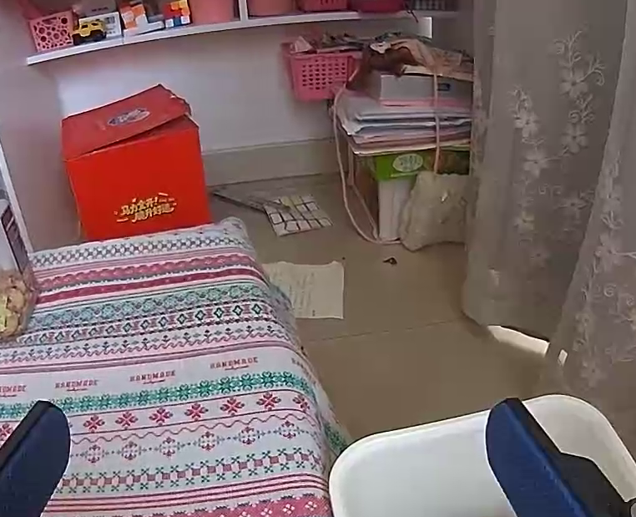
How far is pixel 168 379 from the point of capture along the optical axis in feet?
1.352

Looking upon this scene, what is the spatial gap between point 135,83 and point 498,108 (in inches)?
34.89

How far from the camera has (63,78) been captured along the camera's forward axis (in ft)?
3.644

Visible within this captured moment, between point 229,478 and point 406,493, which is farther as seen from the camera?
point 406,493

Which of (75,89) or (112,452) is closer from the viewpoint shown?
(112,452)

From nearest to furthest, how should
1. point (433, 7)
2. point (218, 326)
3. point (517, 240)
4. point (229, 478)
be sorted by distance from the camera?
1. point (229, 478)
2. point (218, 326)
3. point (517, 240)
4. point (433, 7)

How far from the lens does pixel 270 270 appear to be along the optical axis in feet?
3.317

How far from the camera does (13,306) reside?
0.453 meters

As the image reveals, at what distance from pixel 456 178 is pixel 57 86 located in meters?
0.959

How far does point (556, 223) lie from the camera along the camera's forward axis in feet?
2.199

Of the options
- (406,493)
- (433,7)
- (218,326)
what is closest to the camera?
(406,493)

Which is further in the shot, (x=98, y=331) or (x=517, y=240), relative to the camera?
(x=517, y=240)

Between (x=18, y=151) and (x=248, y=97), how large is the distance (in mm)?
591

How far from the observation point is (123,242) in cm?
57.6

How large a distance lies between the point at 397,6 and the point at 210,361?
2.867 feet

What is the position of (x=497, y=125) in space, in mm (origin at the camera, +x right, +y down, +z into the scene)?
(259, -189, 687)

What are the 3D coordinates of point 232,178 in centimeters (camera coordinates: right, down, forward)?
(-22.6, -21.4, 134.3)

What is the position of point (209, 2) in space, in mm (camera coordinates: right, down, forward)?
(-223, -546, 982)

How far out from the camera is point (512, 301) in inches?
30.30

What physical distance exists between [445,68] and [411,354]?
0.527m

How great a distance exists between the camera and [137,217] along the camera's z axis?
946 millimetres

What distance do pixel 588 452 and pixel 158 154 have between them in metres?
0.828

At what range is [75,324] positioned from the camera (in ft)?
1.539
